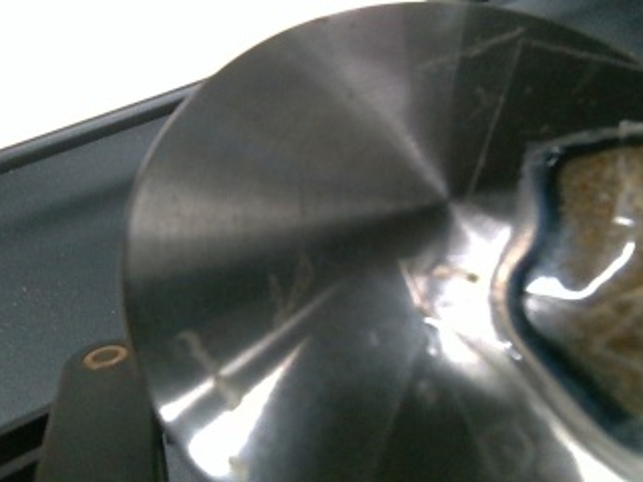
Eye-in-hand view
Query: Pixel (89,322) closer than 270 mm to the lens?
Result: yes
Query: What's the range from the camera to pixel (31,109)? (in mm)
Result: 198 mm or so.
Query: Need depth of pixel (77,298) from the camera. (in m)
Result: Around 0.150 m.
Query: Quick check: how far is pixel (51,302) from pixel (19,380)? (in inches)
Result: Straight line: 1.0 in.
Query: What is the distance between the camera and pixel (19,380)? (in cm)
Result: It's about 13.9 cm away.
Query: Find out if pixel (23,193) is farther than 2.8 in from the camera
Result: yes
